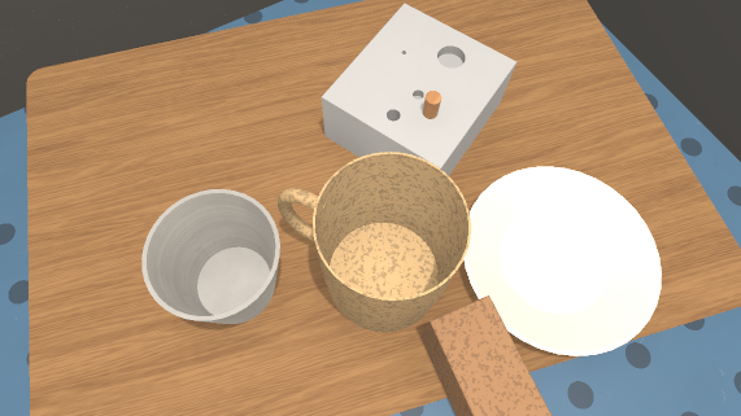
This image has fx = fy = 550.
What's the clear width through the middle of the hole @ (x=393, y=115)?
roughly 0.4 inches
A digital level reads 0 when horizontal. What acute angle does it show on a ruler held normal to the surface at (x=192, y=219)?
roughly 10°
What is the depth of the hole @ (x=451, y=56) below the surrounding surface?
roughly 0.4 inches
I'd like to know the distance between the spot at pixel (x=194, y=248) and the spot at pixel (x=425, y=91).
roughly 8.6 inches
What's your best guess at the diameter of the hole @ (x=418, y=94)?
roughly 0.4 inches
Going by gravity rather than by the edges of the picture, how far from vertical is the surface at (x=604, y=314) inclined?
roughly 61°
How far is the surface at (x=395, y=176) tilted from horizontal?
roughly 89°
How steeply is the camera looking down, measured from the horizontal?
roughly 67°
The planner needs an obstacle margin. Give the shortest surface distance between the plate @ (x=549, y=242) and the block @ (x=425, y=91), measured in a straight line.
roughly 1.3 inches
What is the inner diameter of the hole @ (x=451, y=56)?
roughly 0.9 inches
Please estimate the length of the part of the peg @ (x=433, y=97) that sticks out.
roughly 0.8 inches
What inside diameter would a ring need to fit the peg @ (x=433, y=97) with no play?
roughly 0.5 inches
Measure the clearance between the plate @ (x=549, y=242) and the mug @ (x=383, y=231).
roughly 0.6 inches
